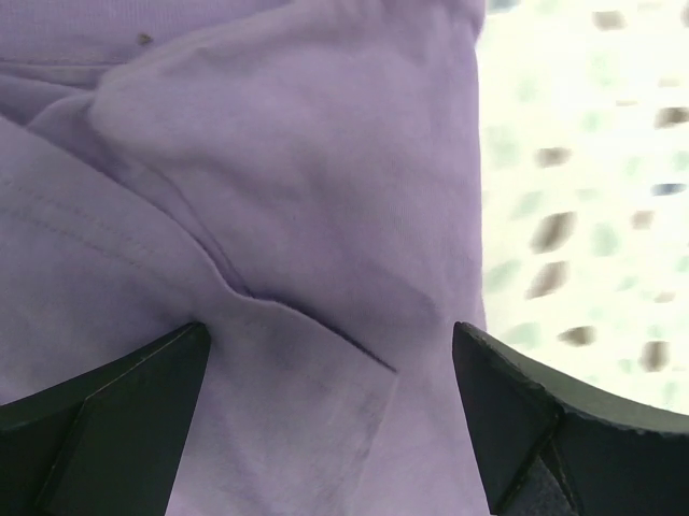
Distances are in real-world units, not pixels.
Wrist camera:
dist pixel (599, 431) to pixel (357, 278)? 103mm
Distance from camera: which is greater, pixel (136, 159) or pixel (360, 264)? Pixel (360, 264)
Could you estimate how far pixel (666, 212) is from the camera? 203mm
